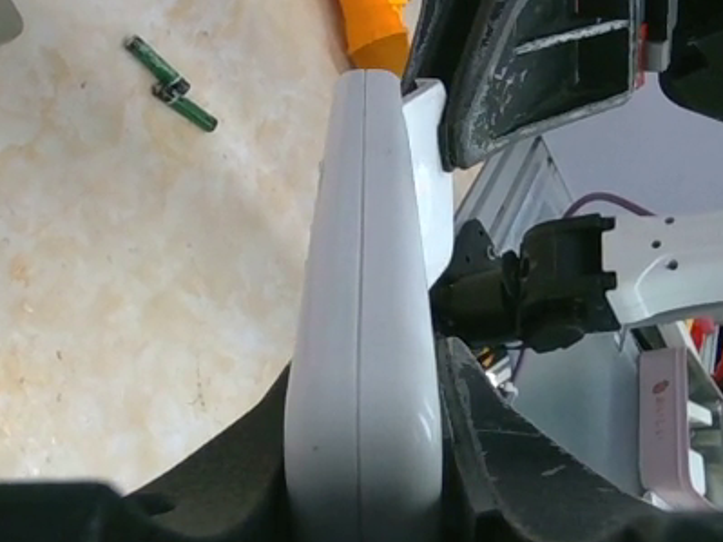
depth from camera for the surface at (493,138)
20.6 centimetres
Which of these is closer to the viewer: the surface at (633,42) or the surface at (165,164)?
The surface at (633,42)
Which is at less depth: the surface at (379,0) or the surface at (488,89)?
The surface at (488,89)
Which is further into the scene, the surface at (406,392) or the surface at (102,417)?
The surface at (102,417)
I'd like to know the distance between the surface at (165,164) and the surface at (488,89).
29.6 centimetres
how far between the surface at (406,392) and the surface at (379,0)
56.0 centimetres
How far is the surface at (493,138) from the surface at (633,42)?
6.3 centimetres
